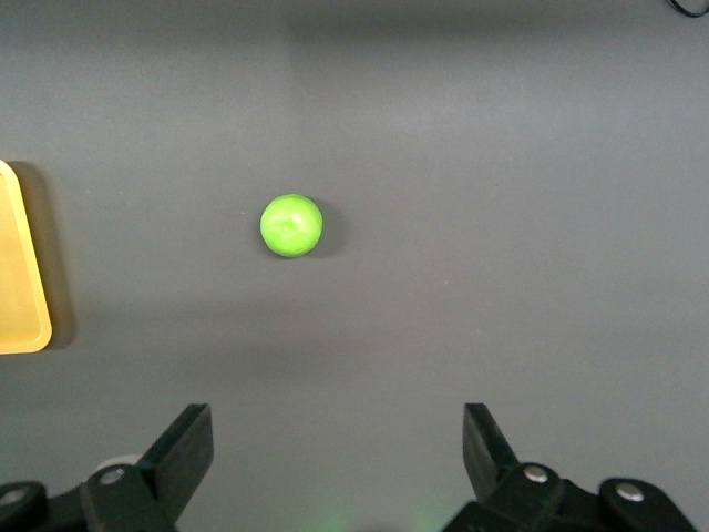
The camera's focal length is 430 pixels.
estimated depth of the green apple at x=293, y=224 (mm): 502
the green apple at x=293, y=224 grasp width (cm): 8
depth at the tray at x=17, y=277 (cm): 59
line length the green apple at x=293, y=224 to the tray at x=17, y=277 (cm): 41
